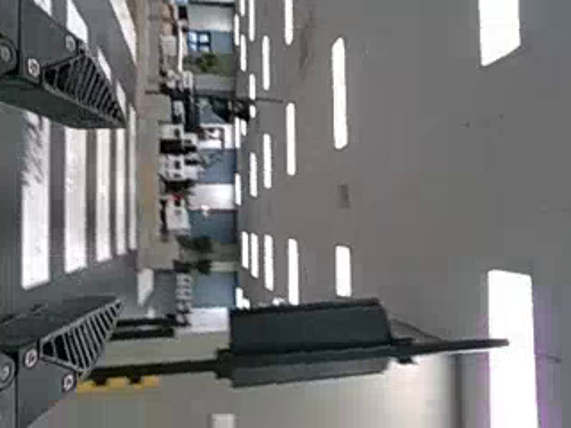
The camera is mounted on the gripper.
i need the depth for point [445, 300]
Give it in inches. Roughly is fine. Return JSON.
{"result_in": 106}
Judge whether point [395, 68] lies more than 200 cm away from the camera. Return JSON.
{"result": true}
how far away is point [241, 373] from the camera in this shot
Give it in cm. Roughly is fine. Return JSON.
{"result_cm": 152}
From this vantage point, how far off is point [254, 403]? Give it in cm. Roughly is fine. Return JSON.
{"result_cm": 217}
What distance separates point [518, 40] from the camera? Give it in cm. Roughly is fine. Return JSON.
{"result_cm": 206}
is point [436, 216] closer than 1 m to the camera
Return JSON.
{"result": false}
